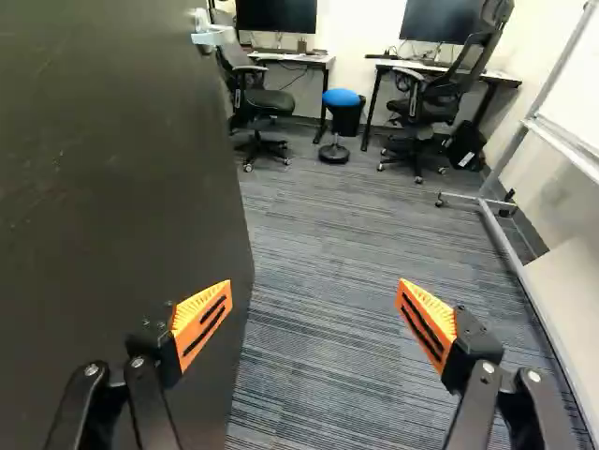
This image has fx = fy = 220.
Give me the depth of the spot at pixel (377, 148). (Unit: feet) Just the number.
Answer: 8.2
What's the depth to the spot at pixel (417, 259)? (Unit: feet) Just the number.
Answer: 4.5
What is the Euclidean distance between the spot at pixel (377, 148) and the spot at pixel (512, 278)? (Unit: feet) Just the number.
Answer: 5.9
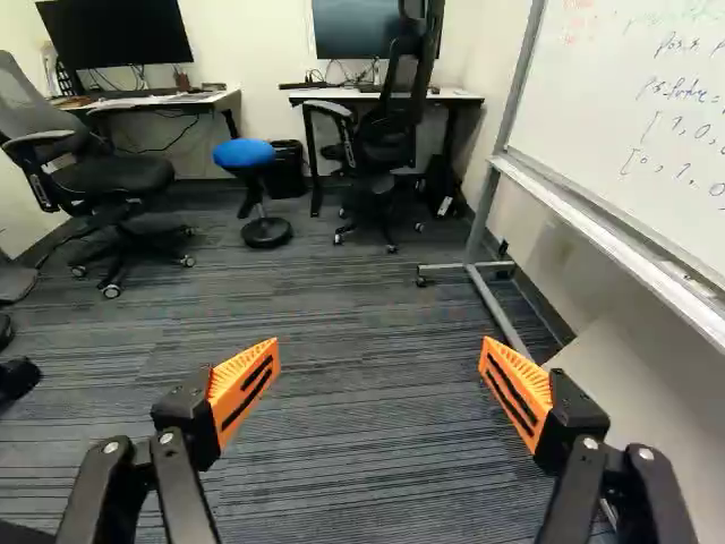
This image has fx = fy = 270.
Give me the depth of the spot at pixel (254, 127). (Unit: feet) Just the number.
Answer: 7.2
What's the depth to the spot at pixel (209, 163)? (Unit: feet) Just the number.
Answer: 7.6
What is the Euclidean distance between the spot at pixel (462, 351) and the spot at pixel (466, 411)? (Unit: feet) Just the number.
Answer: 0.9
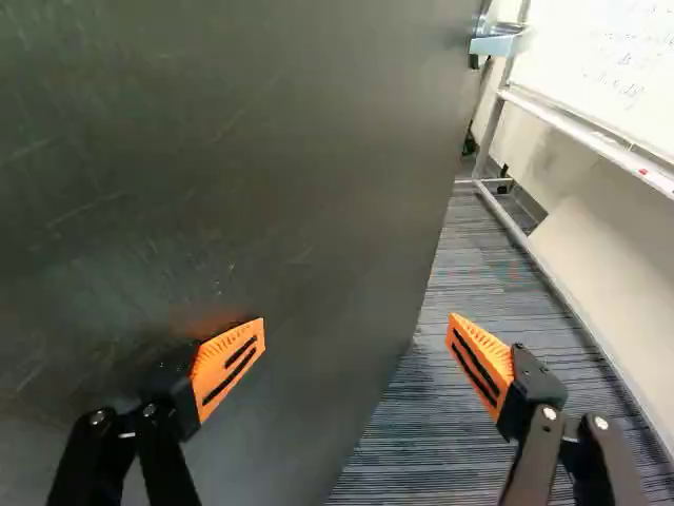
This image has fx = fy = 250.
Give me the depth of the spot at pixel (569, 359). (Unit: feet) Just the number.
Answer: 3.3
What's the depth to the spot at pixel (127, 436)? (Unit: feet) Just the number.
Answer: 0.3
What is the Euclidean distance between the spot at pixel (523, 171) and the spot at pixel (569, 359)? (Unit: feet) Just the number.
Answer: 4.2
